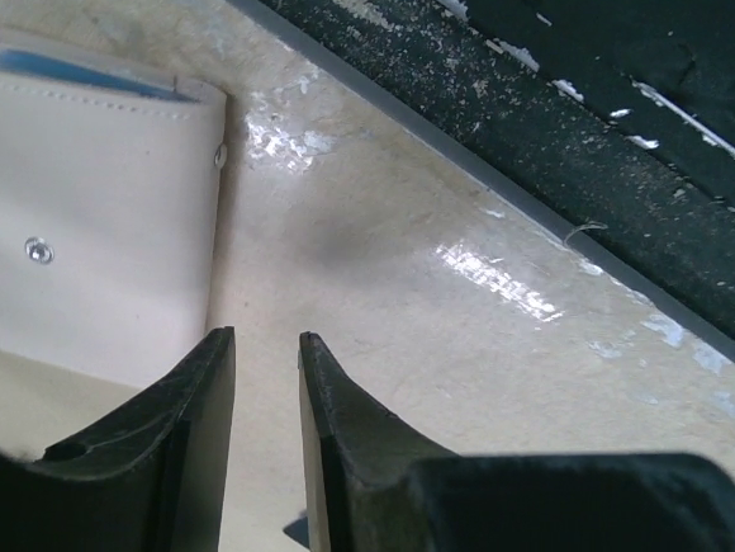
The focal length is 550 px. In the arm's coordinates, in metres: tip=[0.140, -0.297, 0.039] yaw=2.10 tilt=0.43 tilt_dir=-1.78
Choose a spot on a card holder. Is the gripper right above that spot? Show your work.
Card holder: pixel (77, 222)
Where the gripper would land: (299, 281)
Offset right in the image: about -0.058 m
Offset up in the image: about 0.024 m
Image right, in the arm's axes = (cos(yaw), sin(yaw)) = (cos(2.10), sin(2.10)) = (-0.505, 0.863)
Image up, in the arm's axes = (-sin(yaw), cos(yaw)) = (-0.863, -0.505)
Move = offset right * image right + offset up * image up = -0.058 * (-0.505, 0.863) + 0.024 * (-0.863, -0.505) = (0.009, -0.062) m
New position = tip + move = (0.140, -0.297) + (0.009, -0.062) = (0.149, -0.359) m
Length of the move = sqrt(0.009^2 + (-0.062)^2) = 0.063 m
Lined up (within 0.02 m)? 0.063 >= 0.02, so no
